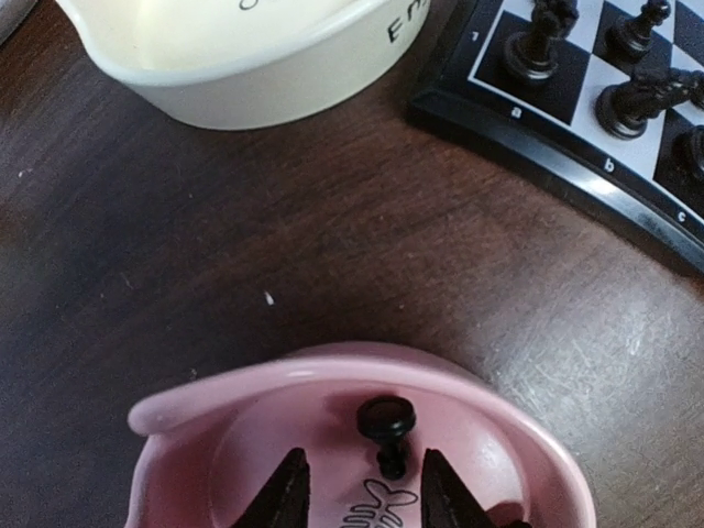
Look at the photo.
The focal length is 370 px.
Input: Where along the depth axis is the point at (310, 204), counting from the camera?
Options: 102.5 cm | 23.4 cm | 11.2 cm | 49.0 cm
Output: 11.2 cm
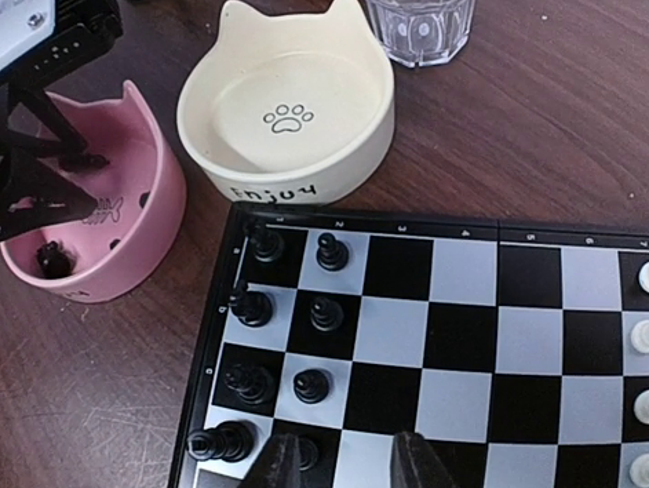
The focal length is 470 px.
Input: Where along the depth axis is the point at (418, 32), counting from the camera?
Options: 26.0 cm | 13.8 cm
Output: 26.0 cm
